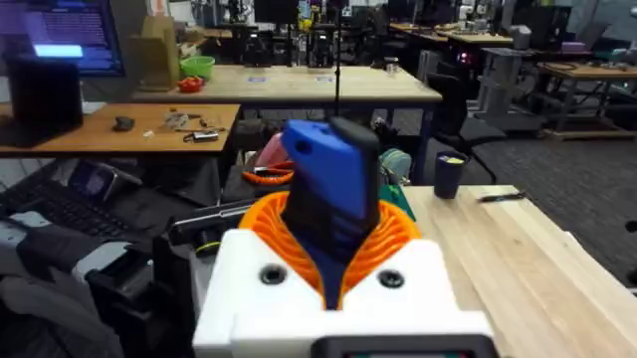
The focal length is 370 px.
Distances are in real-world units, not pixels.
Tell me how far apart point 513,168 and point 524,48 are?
1.485m

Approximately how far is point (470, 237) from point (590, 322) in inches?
9.36

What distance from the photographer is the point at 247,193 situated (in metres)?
0.862

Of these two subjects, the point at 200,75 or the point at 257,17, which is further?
the point at 257,17

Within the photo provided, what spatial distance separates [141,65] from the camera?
205.1 centimetres

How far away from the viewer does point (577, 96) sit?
161.47 inches

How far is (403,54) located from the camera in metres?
4.816

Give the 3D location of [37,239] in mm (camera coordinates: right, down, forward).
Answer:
(-306, 71, 393)

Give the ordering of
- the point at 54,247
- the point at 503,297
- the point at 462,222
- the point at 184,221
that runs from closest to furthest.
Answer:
the point at 184,221
the point at 54,247
the point at 503,297
the point at 462,222

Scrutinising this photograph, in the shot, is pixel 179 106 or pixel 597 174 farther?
pixel 597 174

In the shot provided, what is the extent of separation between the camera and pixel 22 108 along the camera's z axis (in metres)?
1.533

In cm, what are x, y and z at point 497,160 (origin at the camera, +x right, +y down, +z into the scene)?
(145.2, -10.3, 307.9)

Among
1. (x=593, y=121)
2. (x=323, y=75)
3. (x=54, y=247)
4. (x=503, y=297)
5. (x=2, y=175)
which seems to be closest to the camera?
(x=54, y=247)

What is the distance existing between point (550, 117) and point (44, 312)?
4.316 metres

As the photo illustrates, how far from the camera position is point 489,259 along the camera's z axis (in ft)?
2.287

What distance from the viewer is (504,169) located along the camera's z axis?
9.604 feet

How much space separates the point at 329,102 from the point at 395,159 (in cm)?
106.9

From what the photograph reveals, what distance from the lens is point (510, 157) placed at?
3.156 metres

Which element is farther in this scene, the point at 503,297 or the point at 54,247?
the point at 503,297

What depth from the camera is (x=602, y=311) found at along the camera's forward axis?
59.6 cm

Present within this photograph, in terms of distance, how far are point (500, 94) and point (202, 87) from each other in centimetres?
303.8

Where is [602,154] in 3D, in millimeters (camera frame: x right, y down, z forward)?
(2487, -163, 3281)

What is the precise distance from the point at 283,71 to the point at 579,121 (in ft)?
10.602
